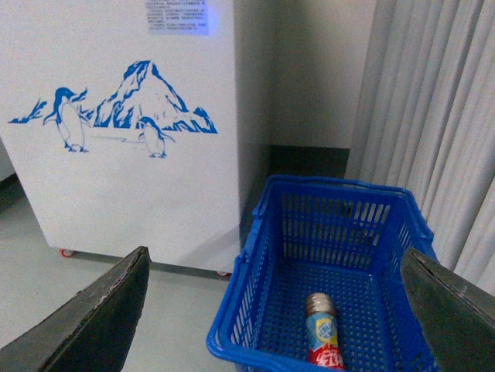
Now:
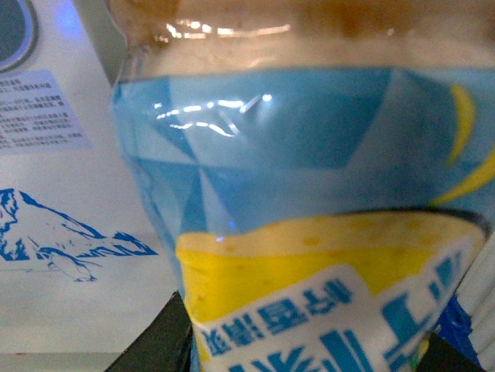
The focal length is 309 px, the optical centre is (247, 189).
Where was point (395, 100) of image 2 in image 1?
out of view
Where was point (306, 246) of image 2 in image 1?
out of view
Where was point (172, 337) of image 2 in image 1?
on the gripper
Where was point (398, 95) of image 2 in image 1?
out of view
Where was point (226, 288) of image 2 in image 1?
moved
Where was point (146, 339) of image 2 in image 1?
on the gripper
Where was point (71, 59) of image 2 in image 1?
out of view
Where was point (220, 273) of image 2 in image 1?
moved
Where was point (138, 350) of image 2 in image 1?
on the gripper
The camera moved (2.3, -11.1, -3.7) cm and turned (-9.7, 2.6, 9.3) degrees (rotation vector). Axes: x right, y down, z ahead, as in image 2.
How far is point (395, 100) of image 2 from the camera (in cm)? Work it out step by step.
Same point in image 1: out of view, so can't triangulate
Estimated depth ~ 9.8 cm
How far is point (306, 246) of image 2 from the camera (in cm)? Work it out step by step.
Same point in image 1: out of view, so can't triangulate
Estimated depth ~ 6.9 cm
